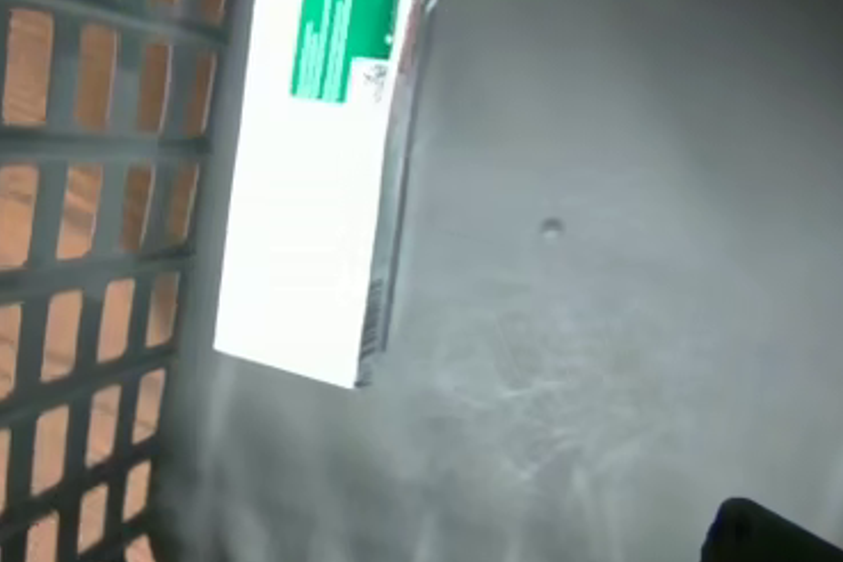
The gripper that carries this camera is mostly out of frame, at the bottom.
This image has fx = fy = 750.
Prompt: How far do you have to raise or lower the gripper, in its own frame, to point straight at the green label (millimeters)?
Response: 38 mm up

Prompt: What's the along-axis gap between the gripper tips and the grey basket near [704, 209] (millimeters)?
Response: 135 mm

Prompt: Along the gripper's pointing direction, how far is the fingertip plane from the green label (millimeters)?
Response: 160 mm

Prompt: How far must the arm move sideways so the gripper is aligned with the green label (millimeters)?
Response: 6 mm to the left

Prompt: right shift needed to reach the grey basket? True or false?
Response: true

